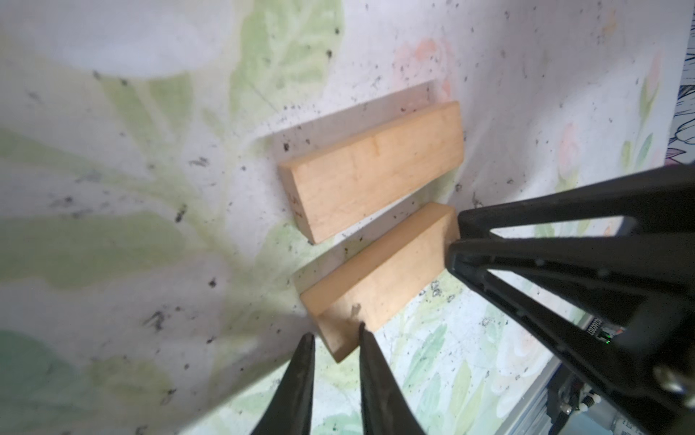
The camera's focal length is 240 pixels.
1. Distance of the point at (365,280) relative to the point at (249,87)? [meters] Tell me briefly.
Estimated: 0.071 m.
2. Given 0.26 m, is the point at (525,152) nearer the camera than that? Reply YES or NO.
YES
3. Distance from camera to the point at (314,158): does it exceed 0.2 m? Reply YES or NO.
NO
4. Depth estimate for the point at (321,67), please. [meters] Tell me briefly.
0.083 m or so.
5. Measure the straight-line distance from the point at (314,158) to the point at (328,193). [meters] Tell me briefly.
Just about 0.011 m.
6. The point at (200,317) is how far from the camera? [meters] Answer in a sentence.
It's 0.079 m away.
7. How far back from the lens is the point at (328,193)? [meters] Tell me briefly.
0.077 m from the camera.
